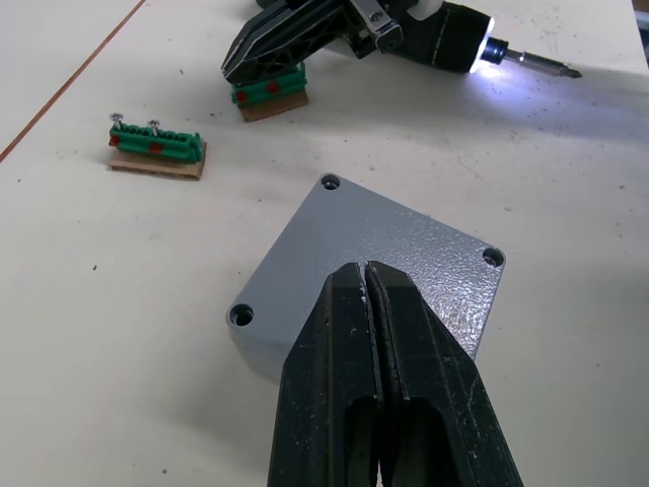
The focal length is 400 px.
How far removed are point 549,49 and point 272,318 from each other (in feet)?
1.050

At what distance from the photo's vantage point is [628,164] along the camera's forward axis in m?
0.252

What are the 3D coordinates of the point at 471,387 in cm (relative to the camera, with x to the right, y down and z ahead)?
(2.3, 2.3, 6.2)

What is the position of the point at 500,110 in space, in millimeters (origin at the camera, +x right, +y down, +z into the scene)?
(119, -90, 272)

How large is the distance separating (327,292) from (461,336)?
67 mm

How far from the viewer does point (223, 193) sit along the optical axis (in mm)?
221

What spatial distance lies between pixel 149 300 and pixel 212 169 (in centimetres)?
8.2

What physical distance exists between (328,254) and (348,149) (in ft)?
0.390

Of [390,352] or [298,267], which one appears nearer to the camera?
[390,352]

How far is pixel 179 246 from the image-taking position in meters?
0.204

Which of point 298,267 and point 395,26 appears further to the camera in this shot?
point 395,26

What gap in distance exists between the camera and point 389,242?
14.5cm

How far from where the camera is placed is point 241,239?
0.208 metres

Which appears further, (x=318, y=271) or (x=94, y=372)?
(x=94, y=372)

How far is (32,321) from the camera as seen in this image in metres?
0.181

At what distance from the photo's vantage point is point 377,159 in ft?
0.790

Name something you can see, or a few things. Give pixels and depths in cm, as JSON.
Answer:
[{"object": "lid", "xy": [375, 229], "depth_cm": 14.8}]

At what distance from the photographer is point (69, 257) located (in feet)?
0.649
